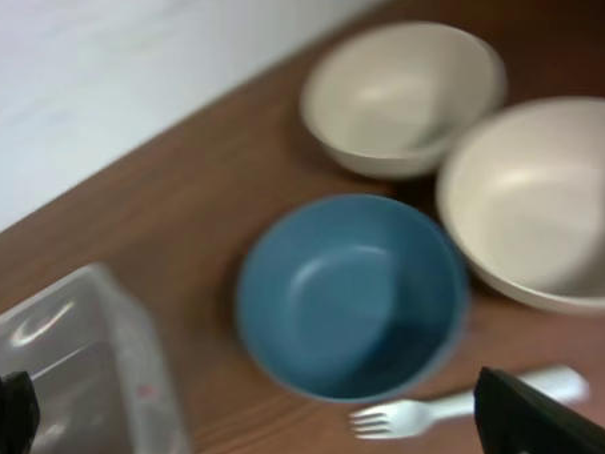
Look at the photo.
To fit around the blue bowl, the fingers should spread 17.0 cm.
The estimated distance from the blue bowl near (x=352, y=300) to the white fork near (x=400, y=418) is 10.4 cm.
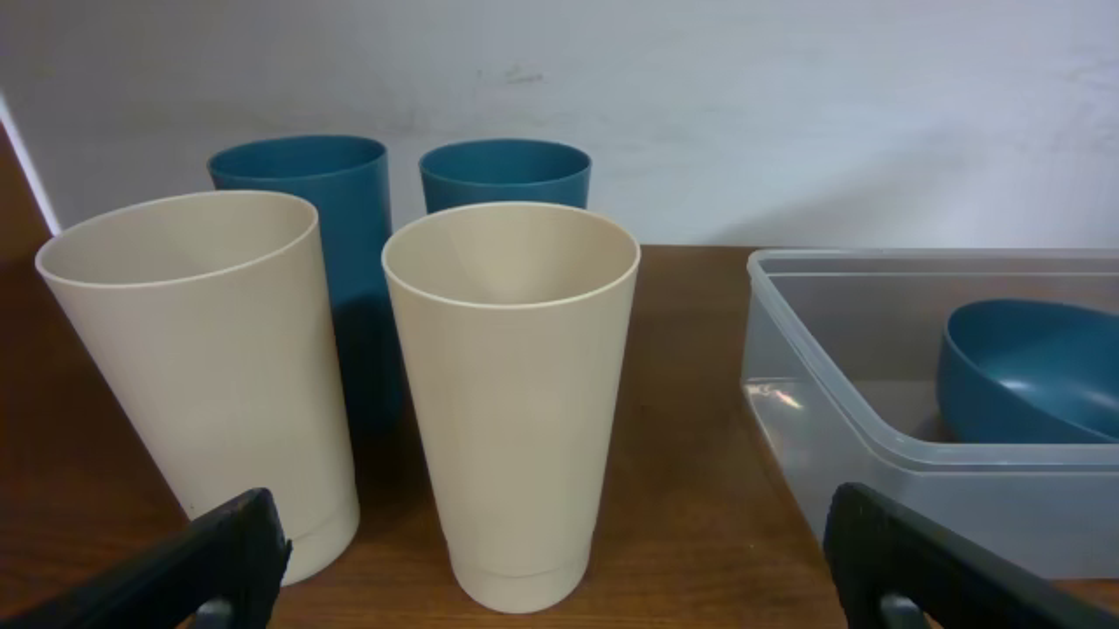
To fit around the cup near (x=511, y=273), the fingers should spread 7.4 cm.
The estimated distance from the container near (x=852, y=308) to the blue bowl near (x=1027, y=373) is 13.0 cm.
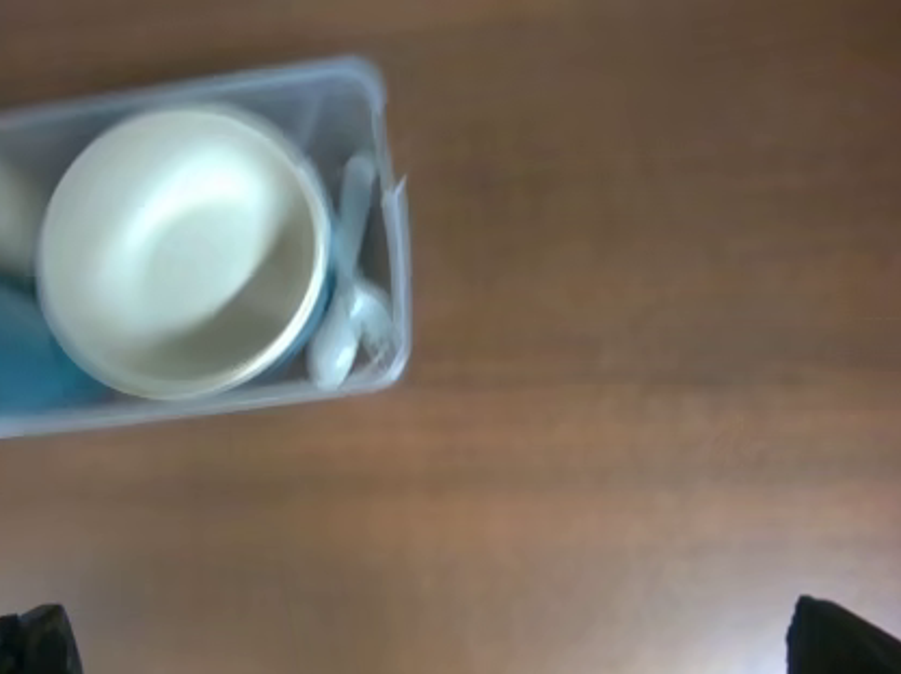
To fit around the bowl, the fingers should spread 17.0 cm.
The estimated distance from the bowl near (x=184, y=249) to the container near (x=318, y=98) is 13.2 cm.
